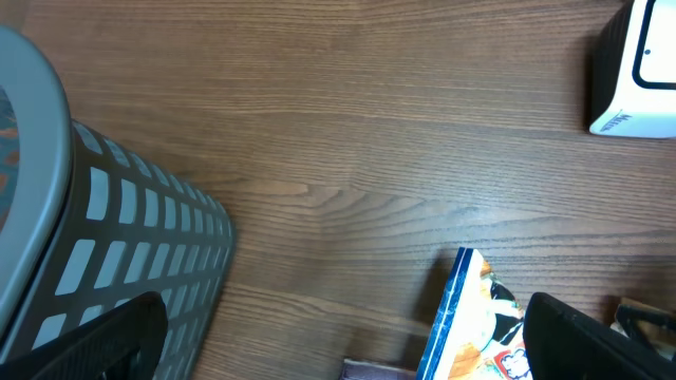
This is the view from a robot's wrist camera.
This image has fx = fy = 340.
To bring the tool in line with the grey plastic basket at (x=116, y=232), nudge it left.
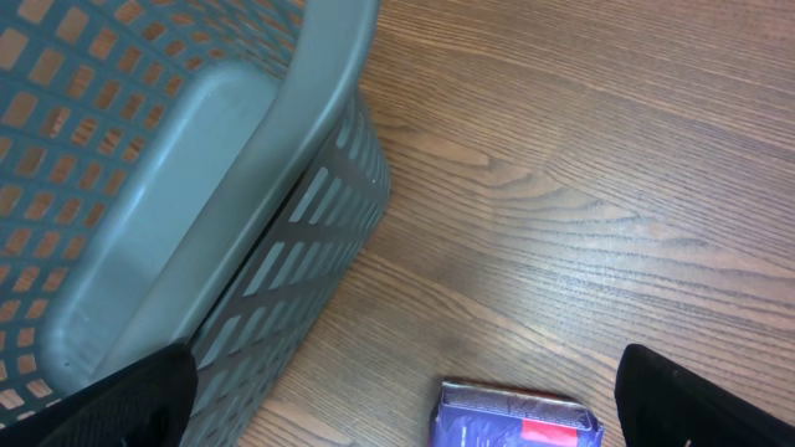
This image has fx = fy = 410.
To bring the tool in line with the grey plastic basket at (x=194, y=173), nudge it left.
